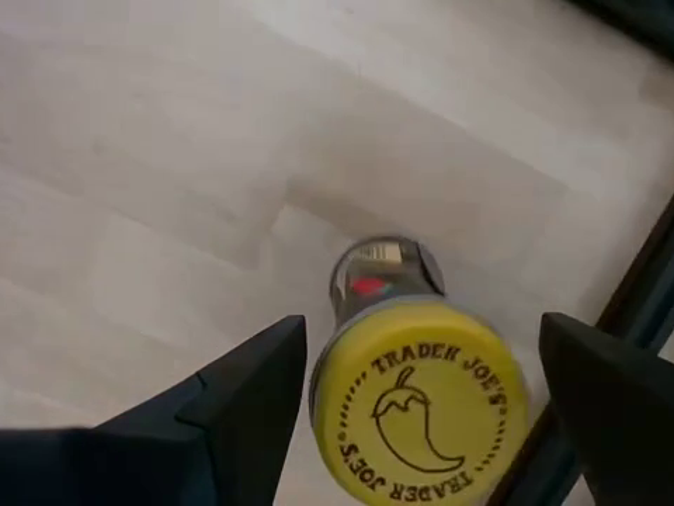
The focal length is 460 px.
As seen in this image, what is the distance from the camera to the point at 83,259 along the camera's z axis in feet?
0.665

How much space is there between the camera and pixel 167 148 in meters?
0.191

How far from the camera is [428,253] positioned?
0.646ft

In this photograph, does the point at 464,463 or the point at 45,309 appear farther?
the point at 45,309

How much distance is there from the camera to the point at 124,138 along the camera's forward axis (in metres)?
0.191

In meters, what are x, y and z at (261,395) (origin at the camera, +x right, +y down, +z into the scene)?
(-0.012, 0.023, 0.075)

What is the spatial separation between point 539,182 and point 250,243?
12.7 cm

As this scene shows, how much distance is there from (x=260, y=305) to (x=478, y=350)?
12.7cm

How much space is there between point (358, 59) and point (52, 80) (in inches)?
4.73

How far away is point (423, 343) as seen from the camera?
9.5cm

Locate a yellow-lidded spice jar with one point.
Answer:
(416,398)

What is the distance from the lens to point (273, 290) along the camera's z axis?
0.667 feet

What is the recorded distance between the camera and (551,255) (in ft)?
0.643

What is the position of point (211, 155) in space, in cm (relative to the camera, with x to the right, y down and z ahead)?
(-5.1, -4.0, 19.2)

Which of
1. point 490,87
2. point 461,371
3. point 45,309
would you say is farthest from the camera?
point 45,309

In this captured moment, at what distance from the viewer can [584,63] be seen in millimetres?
178

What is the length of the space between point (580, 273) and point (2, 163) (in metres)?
0.250

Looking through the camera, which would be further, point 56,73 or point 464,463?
point 56,73
